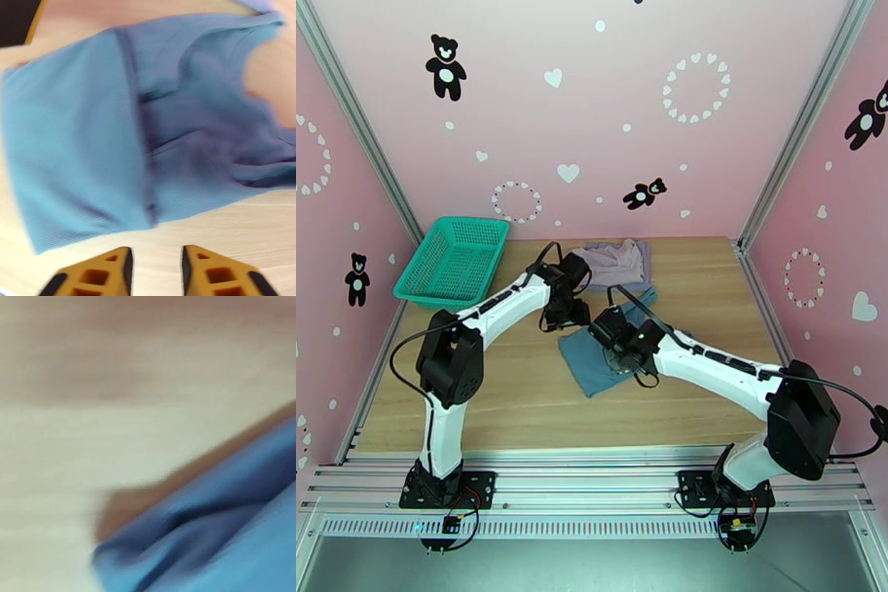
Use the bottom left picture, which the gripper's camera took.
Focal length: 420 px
[request] Determine whether the surface at (93, 585) is positioned at a distance of less than 100 millimeters from the camera. Answer yes or no.
[reply] No.
[request] How far is the surface at (211, 580) to the surface at (22, 399)?
[reply] About 99 millimeters, straight-line.
[request] how far is the surface at (52, 587) from the surface at (93, 585) in real life
[reply] Somewhere around 20 millimeters.
[request] How far is the surface at (239, 449) from me, looking through this camera?
[reply] Roughly 155 millimeters.
[request] the depth at the surface at (22, 399)?
[reply] That's 154 millimeters.
